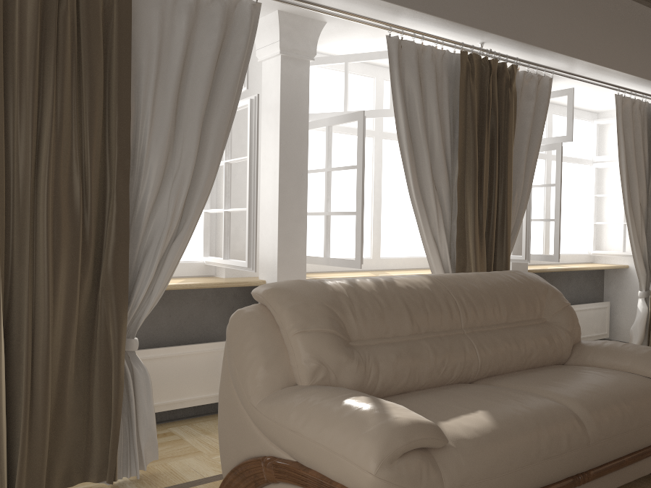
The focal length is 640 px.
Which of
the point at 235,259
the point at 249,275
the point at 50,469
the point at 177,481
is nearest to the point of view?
the point at 50,469

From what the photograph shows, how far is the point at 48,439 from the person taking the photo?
8.32ft

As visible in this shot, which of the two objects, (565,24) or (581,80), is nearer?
(565,24)

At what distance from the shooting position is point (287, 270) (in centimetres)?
367

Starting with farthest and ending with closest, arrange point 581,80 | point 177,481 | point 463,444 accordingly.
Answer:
point 581,80 > point 177,481 > point 463,444

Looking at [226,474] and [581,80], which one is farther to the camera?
[581,80]

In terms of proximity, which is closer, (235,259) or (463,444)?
(463,444)

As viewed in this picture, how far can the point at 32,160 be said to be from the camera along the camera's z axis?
7.96 ft

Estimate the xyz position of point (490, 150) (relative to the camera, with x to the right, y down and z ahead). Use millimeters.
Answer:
(1051, -600, 4095)

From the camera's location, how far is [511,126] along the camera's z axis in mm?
4124

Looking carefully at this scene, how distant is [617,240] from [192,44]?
4874 millimetres

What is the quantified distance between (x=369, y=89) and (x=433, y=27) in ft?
3.20

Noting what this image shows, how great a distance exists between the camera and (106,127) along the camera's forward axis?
2667 millimetres

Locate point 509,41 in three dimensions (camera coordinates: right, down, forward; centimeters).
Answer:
(115, -127, 402)

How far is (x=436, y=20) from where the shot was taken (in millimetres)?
3636

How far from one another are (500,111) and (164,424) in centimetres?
280

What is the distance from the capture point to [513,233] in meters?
4.35

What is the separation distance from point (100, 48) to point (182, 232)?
85cm

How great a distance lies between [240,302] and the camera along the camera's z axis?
3.91 m

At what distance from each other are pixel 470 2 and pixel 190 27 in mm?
1737

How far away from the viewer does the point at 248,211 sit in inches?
130

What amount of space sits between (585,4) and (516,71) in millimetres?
797

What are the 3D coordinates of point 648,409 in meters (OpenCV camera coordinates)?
(1.33, 0.69, 2.67)
